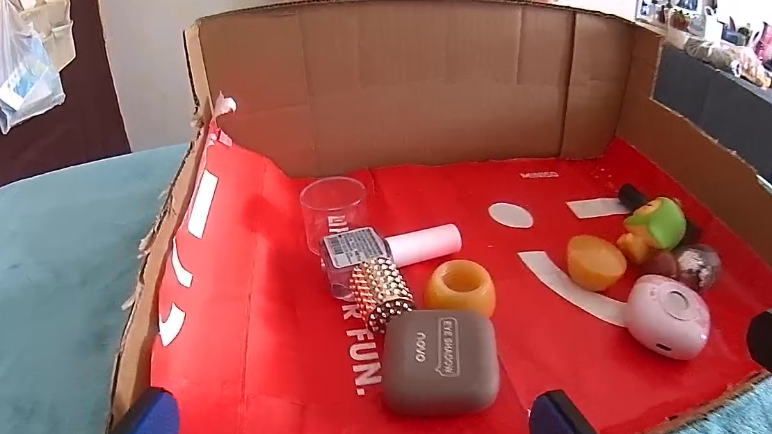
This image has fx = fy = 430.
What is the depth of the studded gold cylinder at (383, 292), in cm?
19.8
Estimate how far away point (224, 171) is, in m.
0.268
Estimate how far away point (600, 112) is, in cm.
31.5
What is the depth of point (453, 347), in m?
0.173
